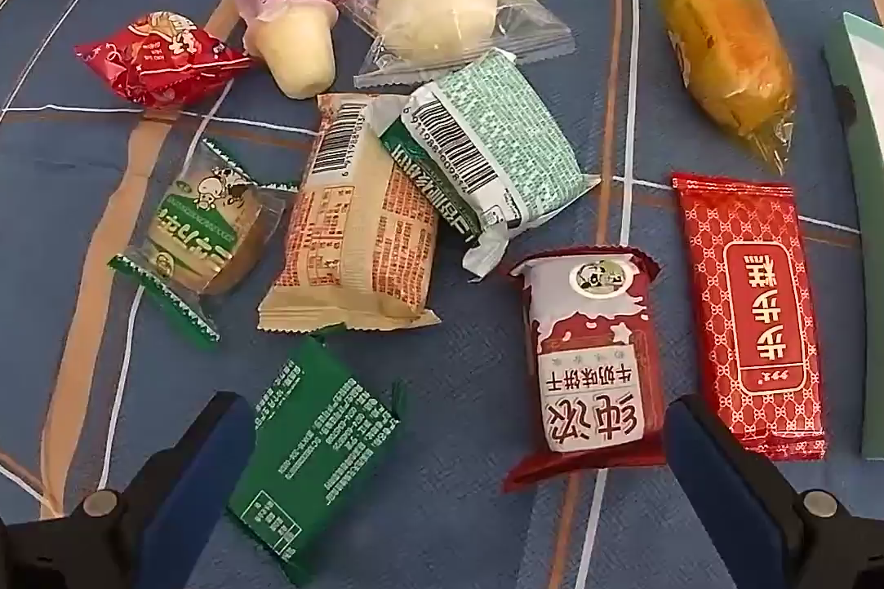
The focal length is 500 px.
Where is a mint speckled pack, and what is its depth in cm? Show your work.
Position in the image: (477, 139)
Endpoints: (433, 81), (534, 226)
Size in pixels = √((534 − 433)² + (226 − 81)²) = 177 px
True size ≈ 6.0 cm
Depth = focal length × true size ÷ size in pixels = 500 × 6.0 ÷ 177 = 16.9 cm
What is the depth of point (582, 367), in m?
0.151
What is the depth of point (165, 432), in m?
0.174
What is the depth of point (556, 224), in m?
0.194
